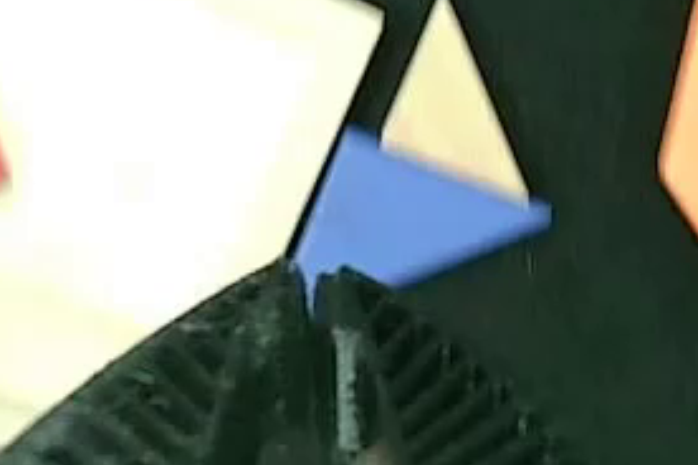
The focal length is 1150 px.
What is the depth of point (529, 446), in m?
0.102
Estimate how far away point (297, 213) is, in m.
0.250
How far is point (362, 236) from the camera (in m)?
0.246
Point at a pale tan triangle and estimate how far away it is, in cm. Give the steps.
Pixel: (443, 125)
Edge pixels: (382, 136), (487, 92)
Apparent size = √((487 - 382)² + (136 - 92)²) = 114 px
True size ≈ 2.4 cm
Depth = focal length × true size / apparent size = 1150 × 2.4 / 114 = 24.2 cm
